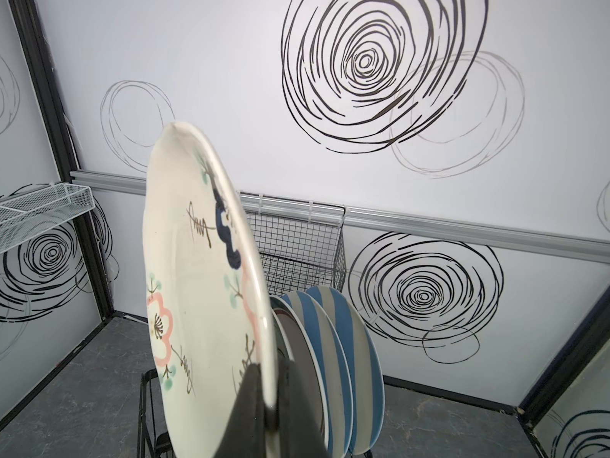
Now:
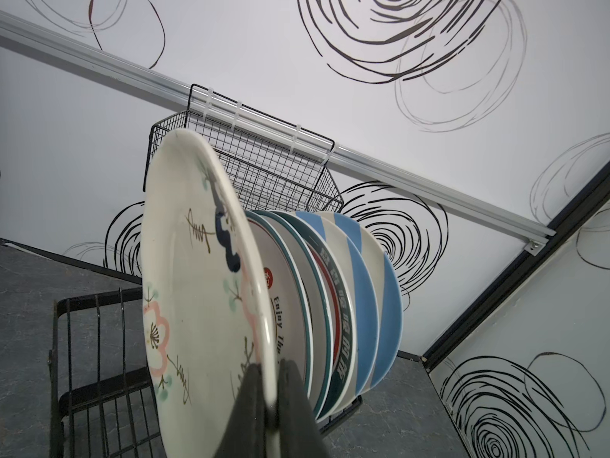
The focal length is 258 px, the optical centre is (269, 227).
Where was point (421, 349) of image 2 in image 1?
[515, 398]
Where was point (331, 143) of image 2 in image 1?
[342, 209]
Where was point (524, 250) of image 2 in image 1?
out of view
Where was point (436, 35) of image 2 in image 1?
[419, 101]
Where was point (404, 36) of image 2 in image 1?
[388, 110]
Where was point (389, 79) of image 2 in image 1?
[385, 145]
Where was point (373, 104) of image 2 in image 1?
[376, 167]
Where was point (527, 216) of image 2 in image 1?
[604, 238]
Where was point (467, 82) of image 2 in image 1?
[467, 128]
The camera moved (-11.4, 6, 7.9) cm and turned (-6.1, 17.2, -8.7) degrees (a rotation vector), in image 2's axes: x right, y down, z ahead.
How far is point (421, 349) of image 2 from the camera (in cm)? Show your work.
Same point in image 1: (515, 398)
Lens distortion: small, but non-square pixels can throw off triangulation
Depth ≈ 74.8 cm
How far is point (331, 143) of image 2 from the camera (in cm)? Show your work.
Same point in image 1: (342, 209)
Lens distortion: small
Without the rotation = (342, 209) rotated by (6.1, -17.2, 8.7) degrees = (267, 187)
Disparity in x = 267 - 331 = -64 px
Pixels from centre = 267 - 269 = -2 px
Depth = (focal length * move right - pixels from centre * move ahead) / disparity = (258 * (-11.4) - (-2) * 7.9) / (-64) = (-2941.2 - (-15.8)) / (-64) = -2925.4 / (-64) = 45.7 cm
